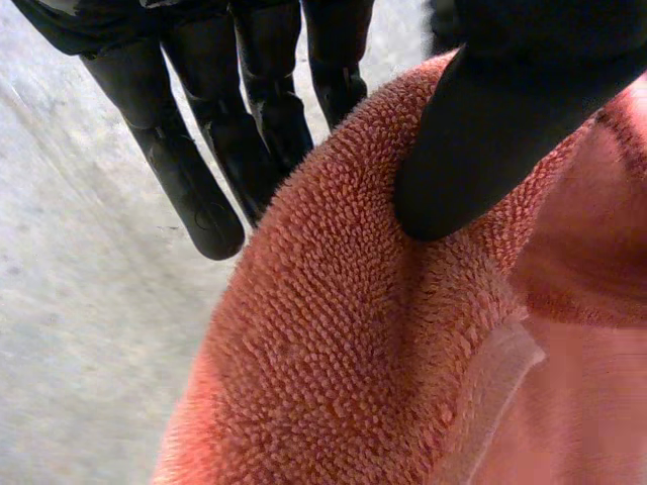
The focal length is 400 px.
> please estimate depth for the spot at pixel (139, 150)
Measure in inches. Digits only.
25.9
> Give an estimate of the distance between the spot at pixel (115, 314) and the spot at pixel (113, 340). Measure in inches. Digits only.
1.4
> Determine whether the spot at pixel (102, 199) is located at a distance greater than 57 inches from the camera. Reply YES or NO.
NO
> i need the depth for the spot at pixel (113, 340)
Measure in inches. Digits only.
22.8
> Would the spot at pixel (86, 259) be more than 10 inches from the camera in this shot? Reply YES or NO.
YES
> In this photo, does the spot at pixel (115, 314) lie less than 10 inches from the point the shot was taken from? Reply YES or NO.
NO
> Check whether the distance from the camera to the spot at pixel (132, 465) is below 49 inches. Reply YES or NO.
YES
